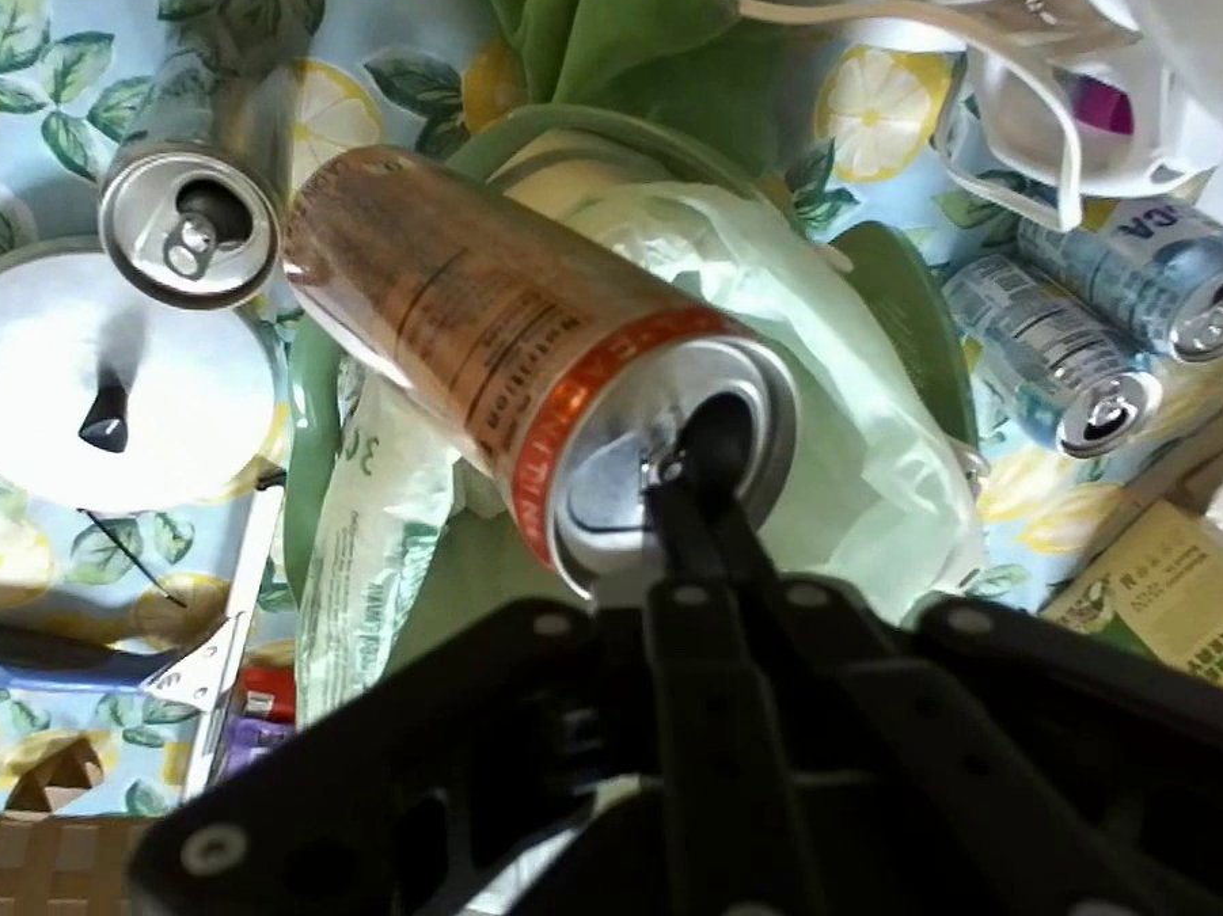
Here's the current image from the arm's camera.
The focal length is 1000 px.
(1) Could you tell me the width of the silver can at pixel x=1070, y=377?
Solution: ~2.4 inches.
(2) Measure longest side of the silver can at pixel x=1070, y=377.
Solution: ~4.9 inches.
(3) For this photo, is the silver can at pixel x=1070, y=377 or the green cloth at pixel x=635, y=42 closer to the camera?
Solution: The green cloth.
(4) How far does the green cloth at pixel x=635, y=42 sit from the silver can at pixel x=1070, y=377?
Solution: ~10.5 inches.
